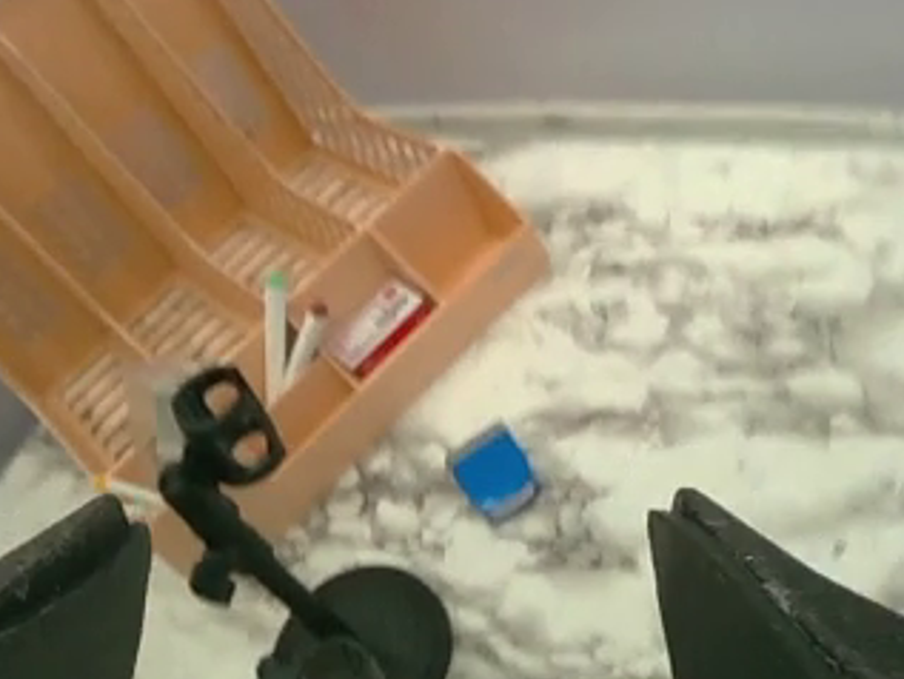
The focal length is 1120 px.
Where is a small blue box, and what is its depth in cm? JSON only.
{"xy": [491, 469], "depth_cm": 66.8}
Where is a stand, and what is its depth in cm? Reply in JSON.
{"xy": [383, 620], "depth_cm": 63.4}
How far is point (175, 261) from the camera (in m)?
0.956
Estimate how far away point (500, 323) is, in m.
0.771
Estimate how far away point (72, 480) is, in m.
0.865
